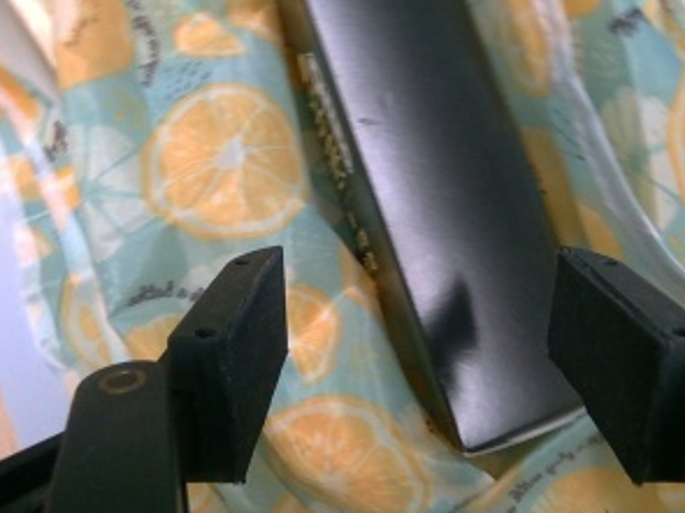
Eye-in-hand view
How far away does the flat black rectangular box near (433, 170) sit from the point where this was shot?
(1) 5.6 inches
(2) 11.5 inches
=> 1
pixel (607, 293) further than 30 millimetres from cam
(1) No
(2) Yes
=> 2
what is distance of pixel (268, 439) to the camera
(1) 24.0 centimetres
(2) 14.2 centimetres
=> 2
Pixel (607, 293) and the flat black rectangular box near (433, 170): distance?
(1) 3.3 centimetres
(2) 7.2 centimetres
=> 2
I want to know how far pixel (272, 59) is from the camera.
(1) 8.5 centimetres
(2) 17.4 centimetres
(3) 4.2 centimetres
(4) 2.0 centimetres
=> 2
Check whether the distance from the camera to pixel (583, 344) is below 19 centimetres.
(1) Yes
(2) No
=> 1
